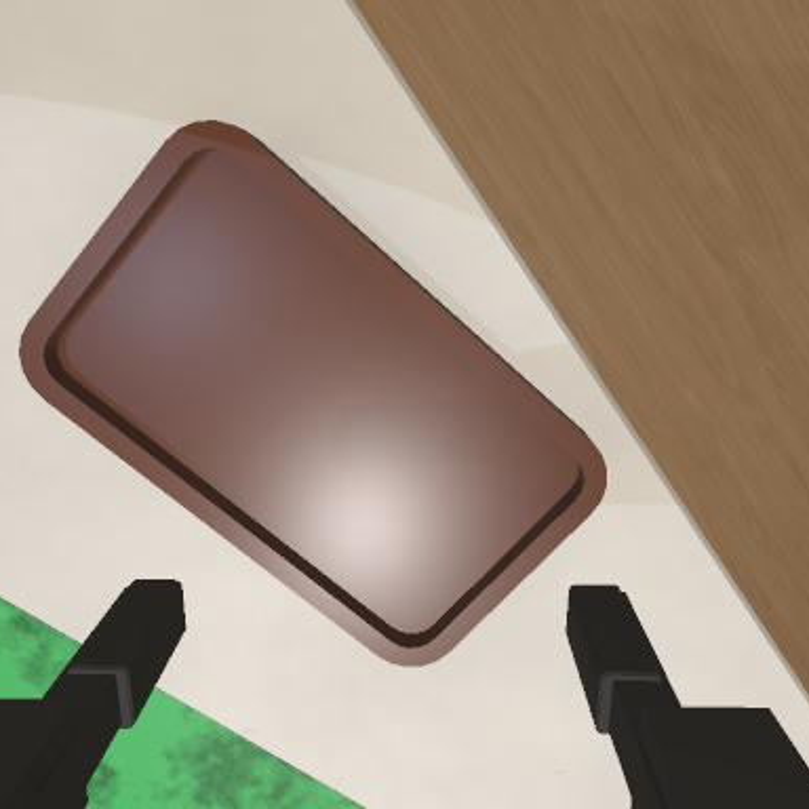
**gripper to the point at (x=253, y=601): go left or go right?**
left

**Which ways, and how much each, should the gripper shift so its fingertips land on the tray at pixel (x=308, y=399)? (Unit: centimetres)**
2.8 to the left, 2.0 up and 9.4 forward

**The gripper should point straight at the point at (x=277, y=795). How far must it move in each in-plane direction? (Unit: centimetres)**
4.7 to the left and 14.0 down

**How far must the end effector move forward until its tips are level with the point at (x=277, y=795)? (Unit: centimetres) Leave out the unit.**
9.3

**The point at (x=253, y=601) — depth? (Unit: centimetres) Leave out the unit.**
26.7

